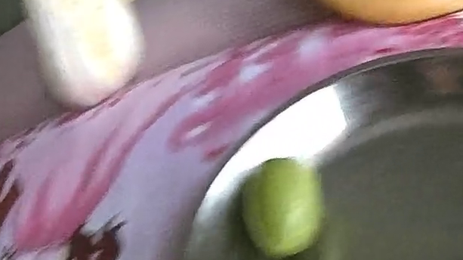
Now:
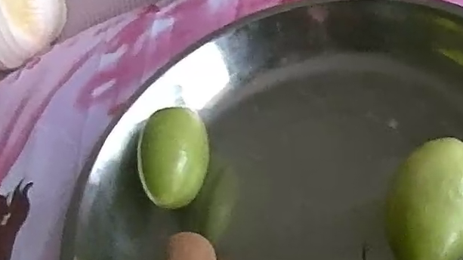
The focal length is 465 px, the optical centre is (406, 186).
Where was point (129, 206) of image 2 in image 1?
[236, 253]
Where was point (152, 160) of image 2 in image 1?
[266, 210]
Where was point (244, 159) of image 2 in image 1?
[355, 209]
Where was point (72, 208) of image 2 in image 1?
[182, 252]
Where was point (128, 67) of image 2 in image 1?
[222, 111]
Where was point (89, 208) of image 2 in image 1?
[199, 253]
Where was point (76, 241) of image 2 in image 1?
out of view
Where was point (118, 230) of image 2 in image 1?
out of view
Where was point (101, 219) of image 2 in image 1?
out of view
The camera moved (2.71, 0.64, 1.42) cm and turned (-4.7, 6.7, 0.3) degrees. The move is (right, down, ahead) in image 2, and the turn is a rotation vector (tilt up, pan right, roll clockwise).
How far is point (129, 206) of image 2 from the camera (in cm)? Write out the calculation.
Same point in image 1: (236, 253)
Lens distortion: too large to triangulate
Depth ≈ 20.9 cm
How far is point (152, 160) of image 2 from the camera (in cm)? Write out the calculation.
Same point in image 1: (266, 210)
Lens distortion: too large to triangulate
Depth ≈ 19.8 cm
